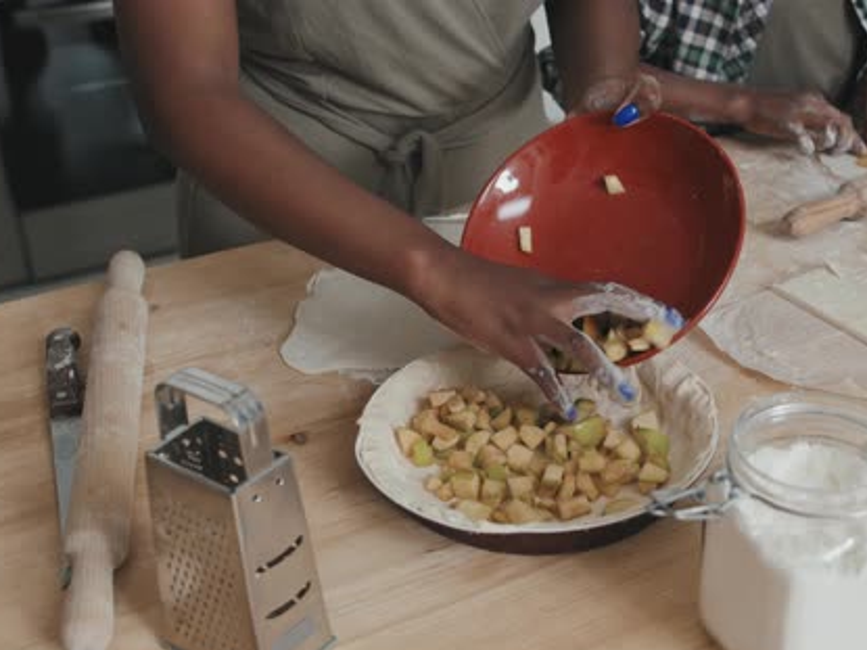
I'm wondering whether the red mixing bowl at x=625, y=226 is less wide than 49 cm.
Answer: Yep.
